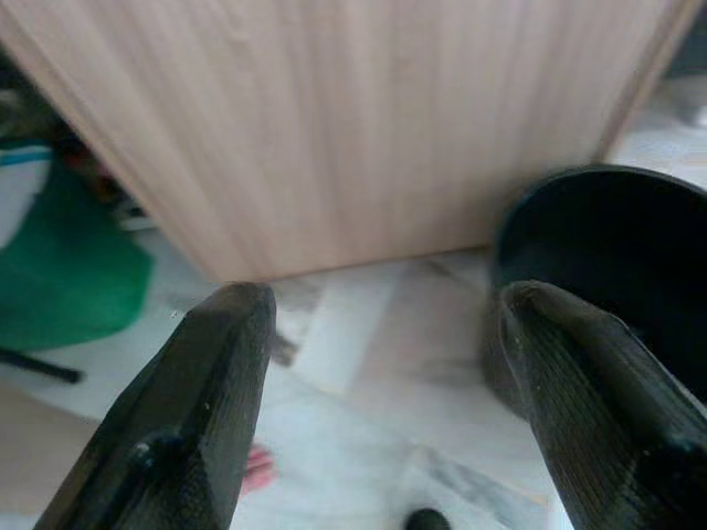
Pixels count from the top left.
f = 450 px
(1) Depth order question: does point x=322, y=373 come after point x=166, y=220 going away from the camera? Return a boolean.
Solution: true
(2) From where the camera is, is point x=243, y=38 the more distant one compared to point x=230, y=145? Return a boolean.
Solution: false
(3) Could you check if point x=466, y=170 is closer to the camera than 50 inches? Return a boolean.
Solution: true
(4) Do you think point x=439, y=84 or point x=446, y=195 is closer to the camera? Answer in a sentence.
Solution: Point x=439, y=84 is nearer.
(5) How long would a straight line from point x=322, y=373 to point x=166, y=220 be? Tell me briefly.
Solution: Around 13.0 inches, point to point.
